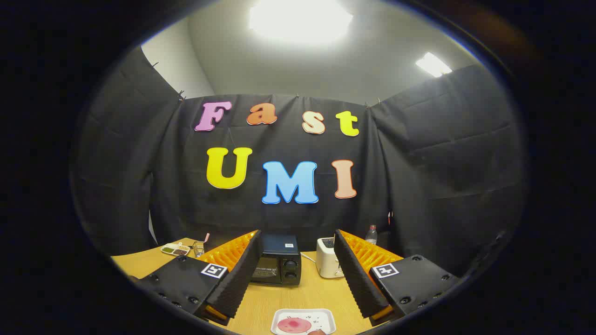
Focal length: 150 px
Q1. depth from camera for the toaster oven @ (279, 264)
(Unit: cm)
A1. That's 37.1 cm.

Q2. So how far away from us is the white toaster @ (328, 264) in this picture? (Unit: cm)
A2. Its depth is about 42.1 cm.

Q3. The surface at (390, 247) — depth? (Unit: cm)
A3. Estimated at 74.1 cm.

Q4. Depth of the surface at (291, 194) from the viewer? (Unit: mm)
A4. The depth is 897 mm.

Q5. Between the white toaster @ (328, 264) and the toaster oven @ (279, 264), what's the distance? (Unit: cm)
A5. About 17.6 cm, straight-line.

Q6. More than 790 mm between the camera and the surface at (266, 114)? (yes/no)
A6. yes

